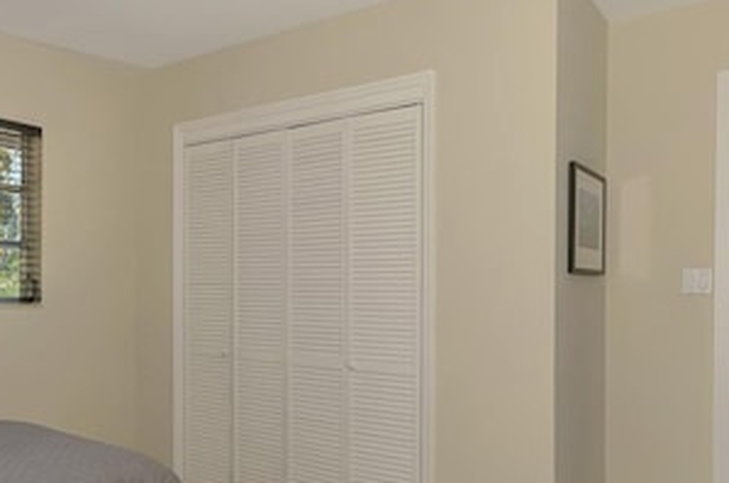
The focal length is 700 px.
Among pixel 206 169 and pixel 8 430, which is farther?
pixel 206 169

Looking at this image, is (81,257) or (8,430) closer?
(8,430)

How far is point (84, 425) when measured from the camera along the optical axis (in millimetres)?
3656

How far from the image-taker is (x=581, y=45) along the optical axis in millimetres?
3151

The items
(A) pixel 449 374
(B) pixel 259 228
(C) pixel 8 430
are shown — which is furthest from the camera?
(B) pixel 259 228

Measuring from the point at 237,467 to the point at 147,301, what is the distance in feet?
3.65

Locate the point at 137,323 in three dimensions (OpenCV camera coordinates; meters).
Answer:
(-1.35, 0.49, 3.99)

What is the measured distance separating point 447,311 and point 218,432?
1.48 meters

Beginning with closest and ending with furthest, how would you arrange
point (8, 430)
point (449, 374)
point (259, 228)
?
point (8, 430) < point (449, 374) < point (259, 228)

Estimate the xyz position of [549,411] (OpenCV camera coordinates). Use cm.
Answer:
(69, 66, 274)

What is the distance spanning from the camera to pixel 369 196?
10.6 ft

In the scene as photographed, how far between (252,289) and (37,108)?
1462mm

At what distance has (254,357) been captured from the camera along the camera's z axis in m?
3.53

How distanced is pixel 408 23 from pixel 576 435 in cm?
191

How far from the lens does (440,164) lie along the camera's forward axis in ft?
10.1

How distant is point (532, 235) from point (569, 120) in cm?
51

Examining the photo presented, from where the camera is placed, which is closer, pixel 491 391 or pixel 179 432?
pixel 491 391

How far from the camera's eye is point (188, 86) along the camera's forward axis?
12.7 feet

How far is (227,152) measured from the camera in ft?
12.1

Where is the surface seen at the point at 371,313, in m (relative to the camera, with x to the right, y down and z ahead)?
(0.02, 0.33, 3.19)

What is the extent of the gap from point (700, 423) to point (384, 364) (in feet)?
4.64

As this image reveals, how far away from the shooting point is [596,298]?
3359mm

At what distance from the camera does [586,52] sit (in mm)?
3226
